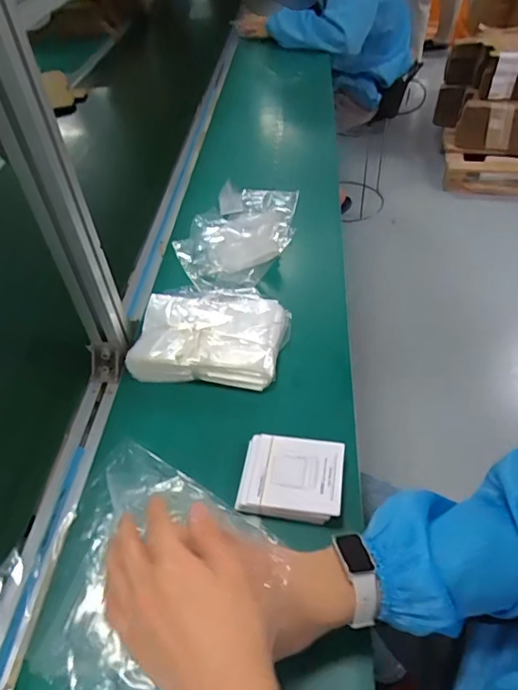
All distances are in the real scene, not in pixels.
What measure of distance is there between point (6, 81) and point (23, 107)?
22 mm

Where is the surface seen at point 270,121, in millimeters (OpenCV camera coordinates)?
(32, -644, 1413)

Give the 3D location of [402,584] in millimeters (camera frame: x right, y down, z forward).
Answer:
(107, 178, 365)

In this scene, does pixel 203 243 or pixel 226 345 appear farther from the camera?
pixel 203 243

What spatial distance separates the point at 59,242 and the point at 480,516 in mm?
493

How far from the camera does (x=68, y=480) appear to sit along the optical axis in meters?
0.542

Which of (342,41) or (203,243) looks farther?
(342,41)

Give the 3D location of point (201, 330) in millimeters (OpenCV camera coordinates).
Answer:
(-75, -19, 642)

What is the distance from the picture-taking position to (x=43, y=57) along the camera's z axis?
6.706 ft

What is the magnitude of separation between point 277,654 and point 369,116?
2310 mm

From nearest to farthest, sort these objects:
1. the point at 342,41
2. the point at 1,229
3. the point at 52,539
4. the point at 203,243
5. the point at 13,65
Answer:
the point at 13,65 < the point at 52,539 < the point at 203,243 < the point at 1,229 < the point at 342,41

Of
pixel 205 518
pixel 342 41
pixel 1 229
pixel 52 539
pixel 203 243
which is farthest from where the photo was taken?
pixel 342 41

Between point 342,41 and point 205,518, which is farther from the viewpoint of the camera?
point 342,41

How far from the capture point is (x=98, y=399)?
0.636 metres

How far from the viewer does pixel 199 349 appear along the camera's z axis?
0.623 meters

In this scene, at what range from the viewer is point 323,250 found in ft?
2.821

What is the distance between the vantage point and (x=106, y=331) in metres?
0.626

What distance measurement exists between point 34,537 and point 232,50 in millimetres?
1638

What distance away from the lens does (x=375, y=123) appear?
234.1cm

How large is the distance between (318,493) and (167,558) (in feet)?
0.660

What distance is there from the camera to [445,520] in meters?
0.416

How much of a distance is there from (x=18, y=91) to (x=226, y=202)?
1.694 ft

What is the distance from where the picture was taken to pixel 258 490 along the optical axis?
496 mm
